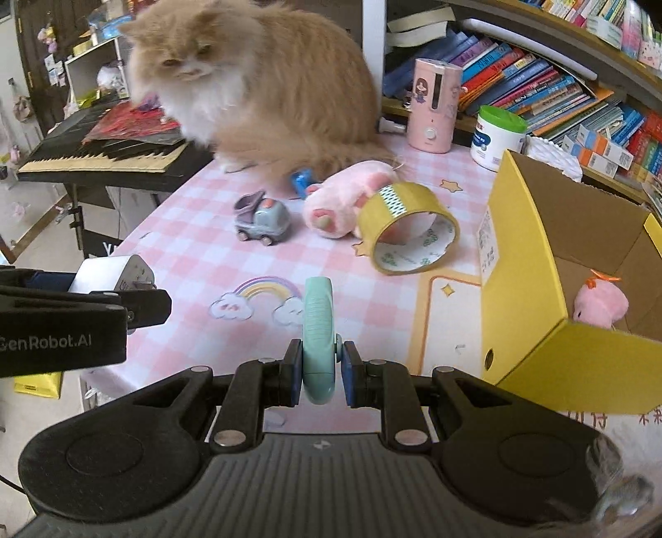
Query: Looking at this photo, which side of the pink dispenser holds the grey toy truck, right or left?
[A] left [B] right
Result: [A]
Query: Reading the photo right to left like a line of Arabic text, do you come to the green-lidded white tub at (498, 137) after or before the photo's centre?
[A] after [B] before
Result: [B]
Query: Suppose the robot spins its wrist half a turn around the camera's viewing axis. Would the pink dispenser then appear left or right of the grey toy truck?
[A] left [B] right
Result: [A]
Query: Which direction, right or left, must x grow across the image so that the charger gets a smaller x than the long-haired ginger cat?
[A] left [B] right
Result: [B]
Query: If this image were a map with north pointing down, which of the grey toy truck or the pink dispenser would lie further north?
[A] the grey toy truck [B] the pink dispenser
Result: [A]
